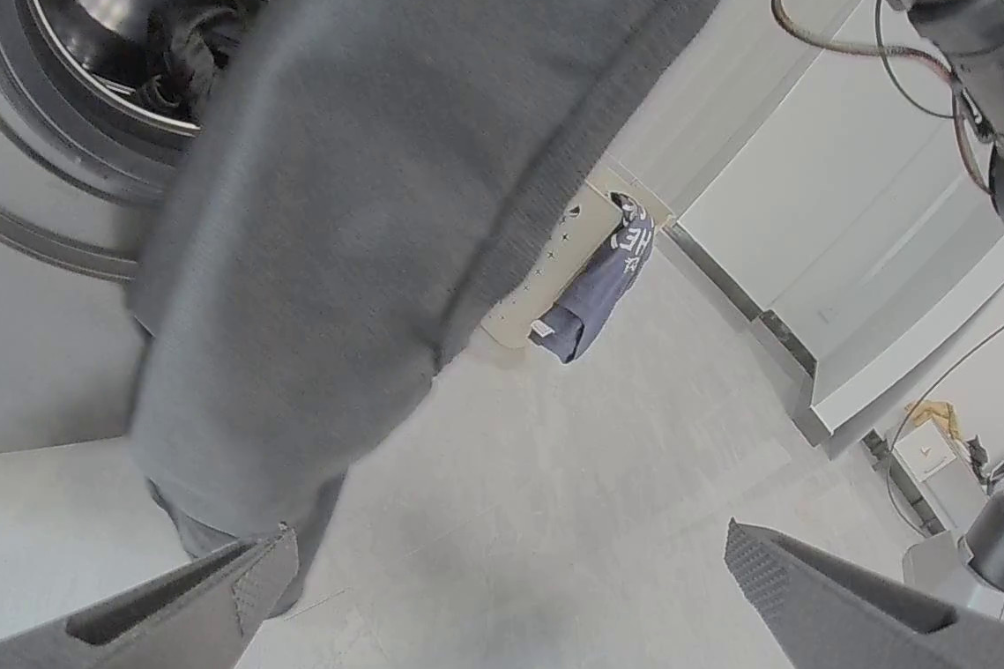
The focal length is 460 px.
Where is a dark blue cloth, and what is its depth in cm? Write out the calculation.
Pixel: (587, 301)
Opposite edges: (554, 353), (642, 210)
Size in pixels = √((642 - 554)² + (353 - 210)²) = 168 px
Physical size ≈ 26.7 cm
Depth = focal length · physical size / size in pixels = 460 · 26.7 / 168 = 73.1 cm
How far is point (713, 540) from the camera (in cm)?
81.2
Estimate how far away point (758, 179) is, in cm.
220.1
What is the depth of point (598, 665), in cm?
49.2
